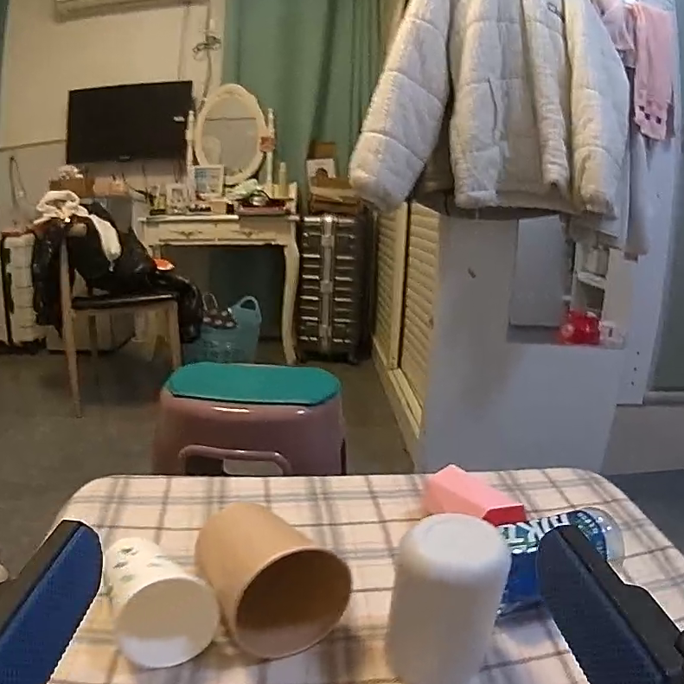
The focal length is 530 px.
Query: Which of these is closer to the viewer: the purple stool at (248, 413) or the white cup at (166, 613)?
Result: white cup
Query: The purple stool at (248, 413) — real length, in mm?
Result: 326
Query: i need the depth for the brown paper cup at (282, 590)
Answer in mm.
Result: 378
